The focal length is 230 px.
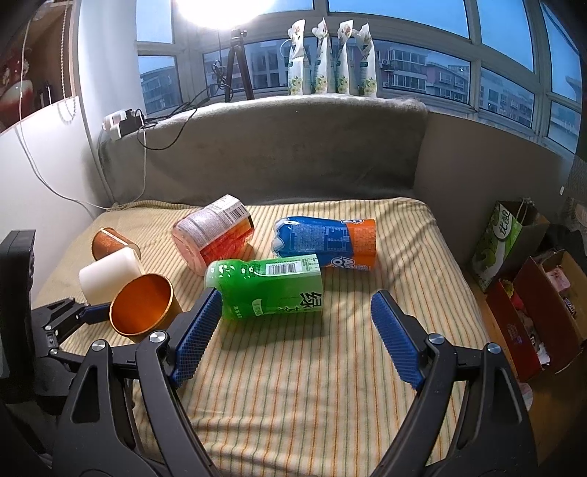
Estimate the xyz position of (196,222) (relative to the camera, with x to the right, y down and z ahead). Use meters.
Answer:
(-0.119, -0.011, 0.255)

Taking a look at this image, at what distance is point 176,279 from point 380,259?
0.934 ft

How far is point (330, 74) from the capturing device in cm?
45.6

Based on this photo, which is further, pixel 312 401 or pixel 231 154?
pixel 231 154

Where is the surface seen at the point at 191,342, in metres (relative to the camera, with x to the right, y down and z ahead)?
(-0.042, 0.045, 0.077)

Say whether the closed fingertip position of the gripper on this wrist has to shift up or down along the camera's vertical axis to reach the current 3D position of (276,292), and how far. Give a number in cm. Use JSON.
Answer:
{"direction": "down", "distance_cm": 2.1}

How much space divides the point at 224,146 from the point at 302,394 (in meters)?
0.435

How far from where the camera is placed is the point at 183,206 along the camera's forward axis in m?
0.481

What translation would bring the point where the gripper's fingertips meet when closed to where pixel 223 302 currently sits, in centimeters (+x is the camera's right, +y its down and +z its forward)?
(-6.9, 3.1, 7.0)

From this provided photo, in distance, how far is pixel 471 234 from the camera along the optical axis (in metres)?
0.477

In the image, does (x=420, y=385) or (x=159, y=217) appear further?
(x=159, y=217)

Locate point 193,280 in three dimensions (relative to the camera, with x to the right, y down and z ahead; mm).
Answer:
(-141, 67, 287)

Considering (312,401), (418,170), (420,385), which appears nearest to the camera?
(420,385)

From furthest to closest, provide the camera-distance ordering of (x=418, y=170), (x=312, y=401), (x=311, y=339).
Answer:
(x=418, y=170) → (x=311, y=339) → (x=312, y=401)

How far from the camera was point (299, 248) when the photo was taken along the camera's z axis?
0.832 ft

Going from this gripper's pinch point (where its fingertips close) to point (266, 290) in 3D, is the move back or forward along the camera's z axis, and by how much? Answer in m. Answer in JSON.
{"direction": "forward", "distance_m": 0.076}

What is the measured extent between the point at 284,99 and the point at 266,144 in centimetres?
9.5

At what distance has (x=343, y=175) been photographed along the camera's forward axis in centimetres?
43.7

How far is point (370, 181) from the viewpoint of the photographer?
17.32 inches

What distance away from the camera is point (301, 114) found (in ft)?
1.231

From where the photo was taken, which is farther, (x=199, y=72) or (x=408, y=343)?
(x=199, y=72)

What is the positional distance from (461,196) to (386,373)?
453 mm

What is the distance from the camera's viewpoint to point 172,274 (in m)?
0.297

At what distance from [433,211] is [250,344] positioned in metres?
0.473

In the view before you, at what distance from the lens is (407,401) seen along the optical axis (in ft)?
0.458

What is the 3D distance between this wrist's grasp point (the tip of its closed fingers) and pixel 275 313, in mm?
103

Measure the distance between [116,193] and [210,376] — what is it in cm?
61.8
